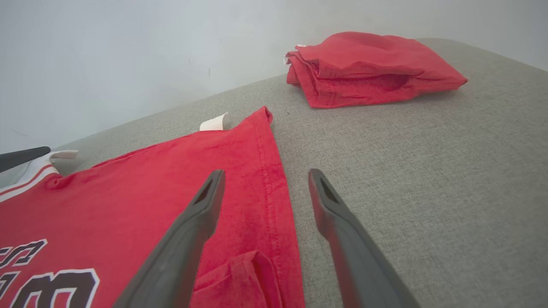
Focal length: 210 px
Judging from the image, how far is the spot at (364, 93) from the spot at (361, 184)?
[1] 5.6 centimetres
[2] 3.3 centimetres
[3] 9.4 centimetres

3

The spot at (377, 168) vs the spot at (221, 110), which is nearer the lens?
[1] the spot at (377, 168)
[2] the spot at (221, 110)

1

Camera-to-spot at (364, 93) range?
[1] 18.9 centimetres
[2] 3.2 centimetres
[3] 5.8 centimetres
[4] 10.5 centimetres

1

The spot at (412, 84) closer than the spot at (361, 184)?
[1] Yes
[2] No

2

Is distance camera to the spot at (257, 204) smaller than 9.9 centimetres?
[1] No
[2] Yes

1

